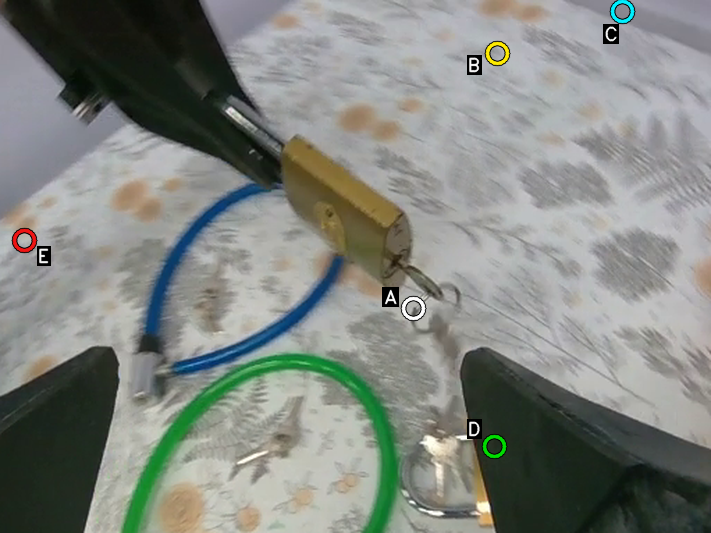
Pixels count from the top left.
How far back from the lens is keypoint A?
In camera coordinates, keypoint A has a depth of 48.9cm.
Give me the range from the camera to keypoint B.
The camera depth at keypoint B is 63.1cm.
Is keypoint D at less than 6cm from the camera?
no
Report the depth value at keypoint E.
Keypoint E lies at roughly 66.4cm from the camera.
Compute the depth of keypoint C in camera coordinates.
The camera is separated from keypoint C by 61.8cm.
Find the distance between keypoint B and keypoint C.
The distance of keypoint B from keypoint C is about 12.1cm.
